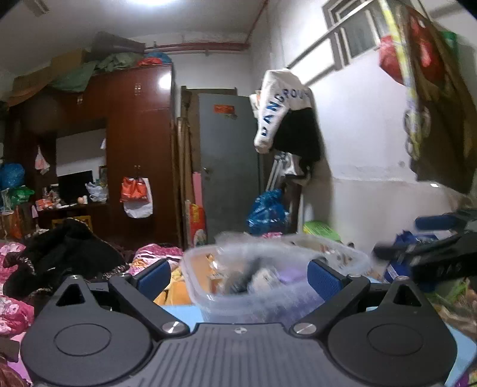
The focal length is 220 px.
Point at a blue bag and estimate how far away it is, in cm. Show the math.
Position in the image: (267, 216)
Endpoints: (250, 214), (285, 210)
Span in pixels = sqrt((285 - 250)**2 + (214 - 210)**2) = 35 px
True span ~ 27.9 cm
Distance = focal length * true span / span in pixels = 220 * 27.9 / 35 = 175.4 cm
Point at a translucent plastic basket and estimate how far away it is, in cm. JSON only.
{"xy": [283, 304], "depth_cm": 25.6}
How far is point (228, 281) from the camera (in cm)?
30.0
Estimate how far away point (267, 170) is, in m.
2.674
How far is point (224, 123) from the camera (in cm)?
256.3
